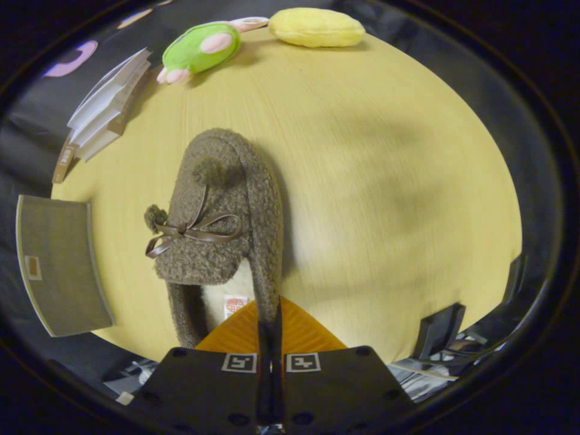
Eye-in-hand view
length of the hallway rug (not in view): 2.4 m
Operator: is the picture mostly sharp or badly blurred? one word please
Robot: sharp
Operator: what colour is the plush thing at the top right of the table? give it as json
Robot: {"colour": "yellow"}
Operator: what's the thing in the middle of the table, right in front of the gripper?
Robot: a fuzzy slipper with a bow
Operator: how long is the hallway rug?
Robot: the hallway rug is 2.4 m long.
Operator: From the camera, how far is the worktop @ (384,181) in centimetres? Tell me briefly.
Robot: 18.0 cm.
